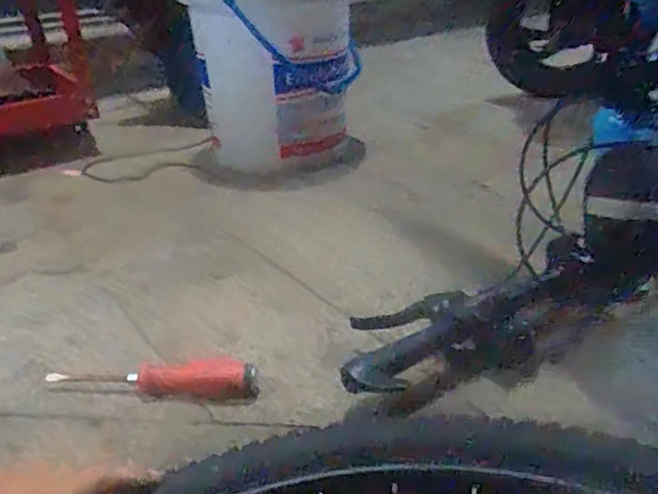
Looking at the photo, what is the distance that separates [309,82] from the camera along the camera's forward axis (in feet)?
3.416

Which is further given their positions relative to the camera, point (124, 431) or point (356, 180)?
point (356, 180)

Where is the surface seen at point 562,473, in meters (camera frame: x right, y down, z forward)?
(0.156, 0.151, 0.410)

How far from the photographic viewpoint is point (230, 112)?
3.826 ft

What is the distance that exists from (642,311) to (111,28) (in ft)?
3.884

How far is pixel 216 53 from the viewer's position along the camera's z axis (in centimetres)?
106.9

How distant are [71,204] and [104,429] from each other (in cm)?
53.1

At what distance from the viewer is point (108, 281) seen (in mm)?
803

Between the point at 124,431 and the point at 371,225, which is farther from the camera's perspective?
the point at 371,225

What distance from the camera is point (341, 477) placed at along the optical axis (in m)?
0.451

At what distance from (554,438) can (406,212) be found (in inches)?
25.09

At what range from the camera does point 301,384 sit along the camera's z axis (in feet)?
2.067

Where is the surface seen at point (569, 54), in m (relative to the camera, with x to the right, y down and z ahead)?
(0.453, -0.361, 1.157)

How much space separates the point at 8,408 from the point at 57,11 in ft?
3.121

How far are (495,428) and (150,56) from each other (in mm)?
1143

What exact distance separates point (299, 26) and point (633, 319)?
0.746 m

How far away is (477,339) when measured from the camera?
2.040 ft

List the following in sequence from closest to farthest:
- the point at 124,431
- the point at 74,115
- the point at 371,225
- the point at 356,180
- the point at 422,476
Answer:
the point at 422,476 < the point at 124,431 < the point at 371,225 < the point at 356,180 < the point at 74,115

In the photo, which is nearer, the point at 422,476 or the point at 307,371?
the point at 422,476

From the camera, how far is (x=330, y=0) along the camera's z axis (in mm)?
1057

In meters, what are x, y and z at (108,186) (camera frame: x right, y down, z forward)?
(-0.382, -0.106, 1.068)

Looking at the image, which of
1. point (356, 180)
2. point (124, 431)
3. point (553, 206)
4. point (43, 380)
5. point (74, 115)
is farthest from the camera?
point (74, 115)

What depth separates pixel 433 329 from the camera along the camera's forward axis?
62.0cm
